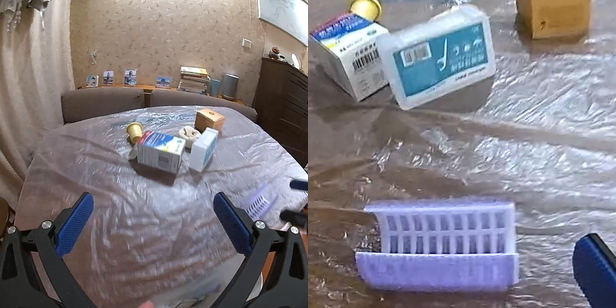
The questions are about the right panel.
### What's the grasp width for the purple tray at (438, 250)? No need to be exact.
~4 cm

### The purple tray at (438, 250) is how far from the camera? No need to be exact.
~15 cm

